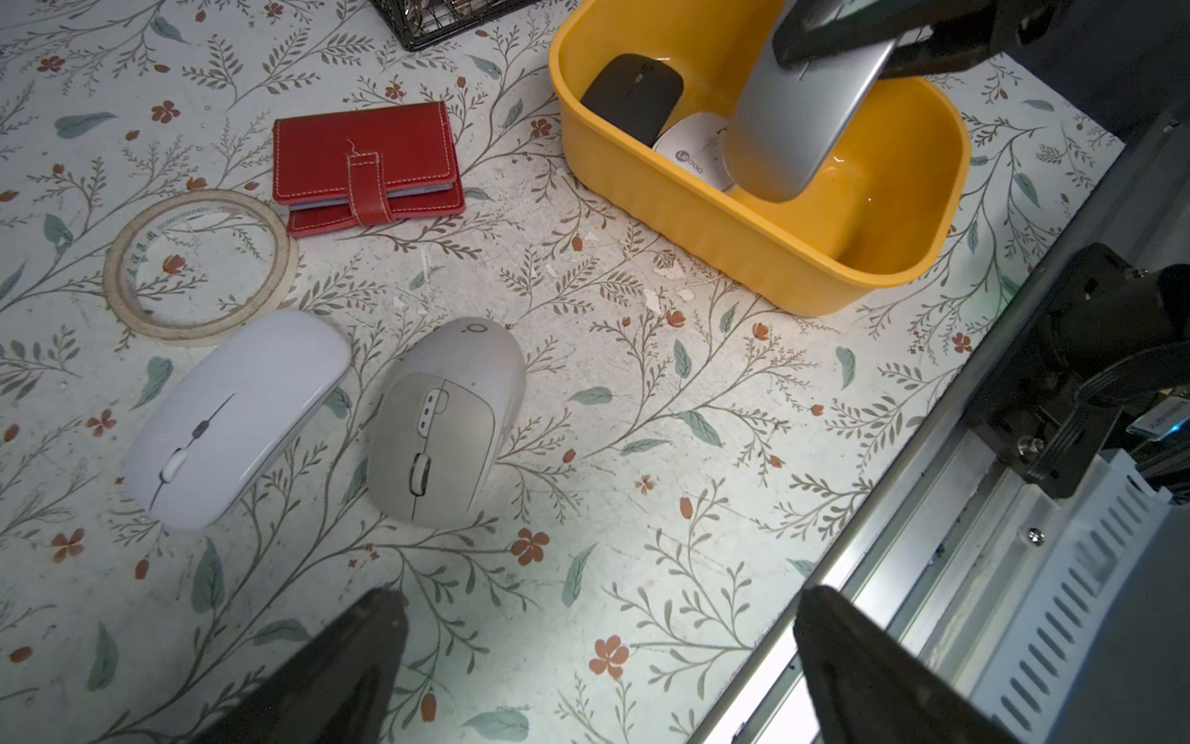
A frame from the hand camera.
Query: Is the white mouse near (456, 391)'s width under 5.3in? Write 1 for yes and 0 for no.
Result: 1
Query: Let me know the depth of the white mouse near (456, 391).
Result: Around 7.8in.
